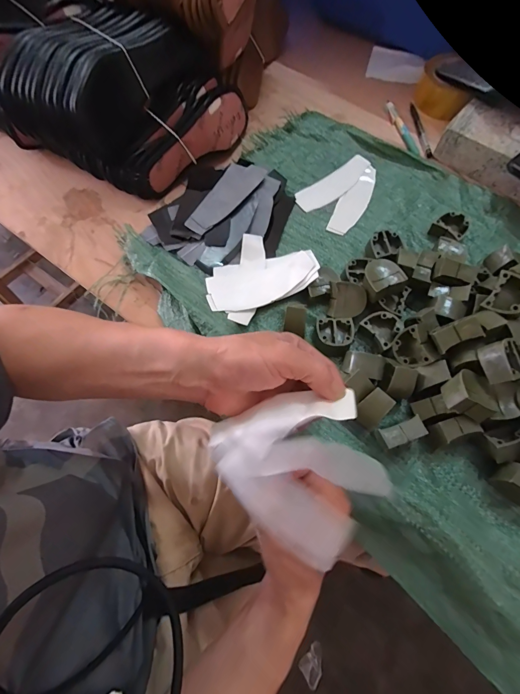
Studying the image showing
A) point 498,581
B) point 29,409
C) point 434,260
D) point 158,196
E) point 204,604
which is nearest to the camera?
point 498,581

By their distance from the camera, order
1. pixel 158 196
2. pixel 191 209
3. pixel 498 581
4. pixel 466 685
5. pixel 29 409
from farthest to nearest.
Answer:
pixel 29 409 → pixel 466 685 → pixel 158 196 → pixel 191 209 → pixel 498 581

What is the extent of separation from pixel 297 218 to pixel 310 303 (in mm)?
147

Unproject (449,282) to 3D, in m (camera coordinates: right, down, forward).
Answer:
(0.228, -0.077, 0.404)

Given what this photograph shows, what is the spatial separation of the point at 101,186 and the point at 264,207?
0.27 meters

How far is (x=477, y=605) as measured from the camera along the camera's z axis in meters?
0.32

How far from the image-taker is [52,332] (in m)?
0.30

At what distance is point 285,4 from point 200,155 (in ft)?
1.39

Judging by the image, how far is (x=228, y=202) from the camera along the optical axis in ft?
1.52

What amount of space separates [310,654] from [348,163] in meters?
1.12

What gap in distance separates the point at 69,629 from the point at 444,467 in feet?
1.24

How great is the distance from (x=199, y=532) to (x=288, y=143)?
586mm

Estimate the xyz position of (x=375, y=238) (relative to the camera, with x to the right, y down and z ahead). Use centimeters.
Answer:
(15.6, -14.6, 45.3)

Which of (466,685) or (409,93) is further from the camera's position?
(466,685)

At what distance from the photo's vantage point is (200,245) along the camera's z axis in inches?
17.81

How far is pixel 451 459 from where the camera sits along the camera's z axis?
0.36 m

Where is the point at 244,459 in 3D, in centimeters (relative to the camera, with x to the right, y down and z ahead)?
(-1.1, 8.1, 24.1)

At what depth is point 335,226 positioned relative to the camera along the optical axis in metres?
0.49

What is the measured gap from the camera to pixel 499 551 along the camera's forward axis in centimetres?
32.0

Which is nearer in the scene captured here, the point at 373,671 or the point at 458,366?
the point at 458,366

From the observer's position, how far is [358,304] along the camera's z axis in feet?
1.34

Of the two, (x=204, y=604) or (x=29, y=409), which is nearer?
(x=204, y=604)

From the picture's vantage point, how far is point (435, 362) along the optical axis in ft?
1.17
